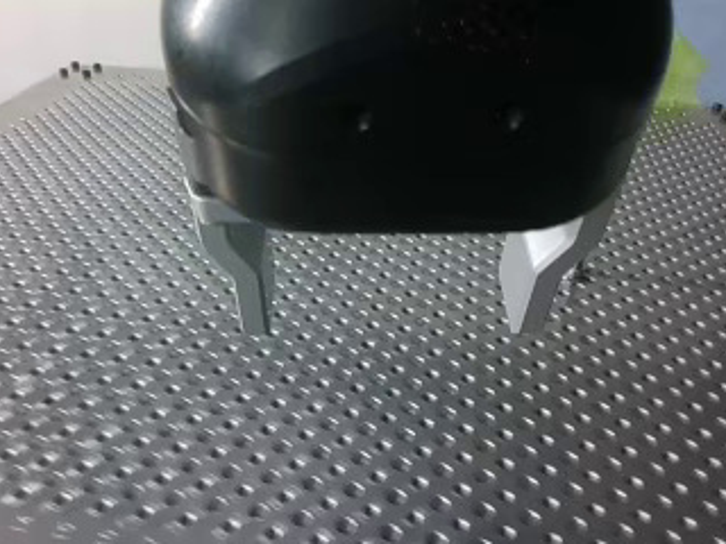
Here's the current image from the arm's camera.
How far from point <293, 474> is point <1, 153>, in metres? 0.486 metres
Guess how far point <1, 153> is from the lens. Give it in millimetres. 640 millimetres
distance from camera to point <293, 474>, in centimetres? 32.5 centimetres
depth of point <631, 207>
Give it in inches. 22.8 inches
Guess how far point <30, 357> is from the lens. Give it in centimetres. 39.2 centimetres
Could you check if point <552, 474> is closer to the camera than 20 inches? yes
